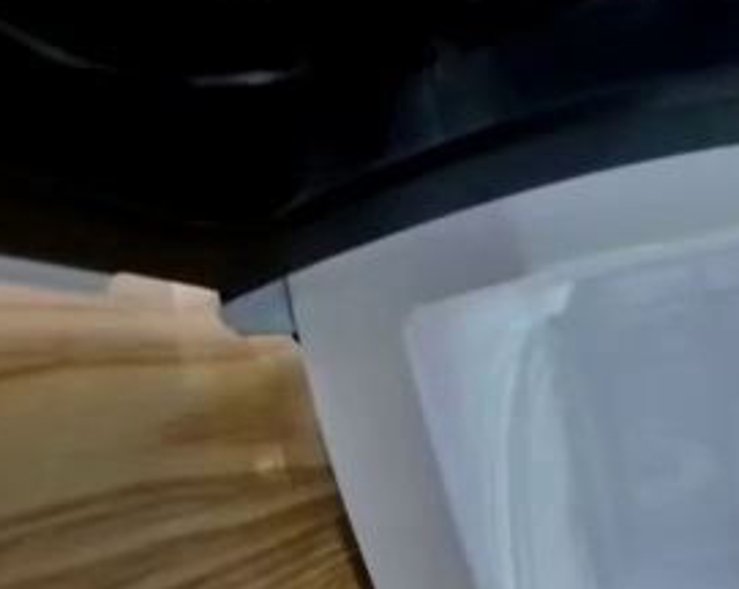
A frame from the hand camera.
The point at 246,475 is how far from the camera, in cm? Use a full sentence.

From the lens, the point at 246,475 is about 10.4 cm away.

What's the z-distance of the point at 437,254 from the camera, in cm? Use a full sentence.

The distance between the lens and the point at 437,254 is 8.8 cm.

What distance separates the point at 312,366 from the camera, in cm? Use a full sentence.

The point at 312,366 appears at a camera distance of 10.4 cm.

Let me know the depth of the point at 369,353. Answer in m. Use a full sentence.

The camera sees the point at 369,353 at a depth of 0.096 m.

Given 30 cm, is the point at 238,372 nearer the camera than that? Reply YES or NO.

YES.

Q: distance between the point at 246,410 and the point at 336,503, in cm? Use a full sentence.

The vector from the point at 246,410 to the point at 336,503 has a length of 4.1 cm.

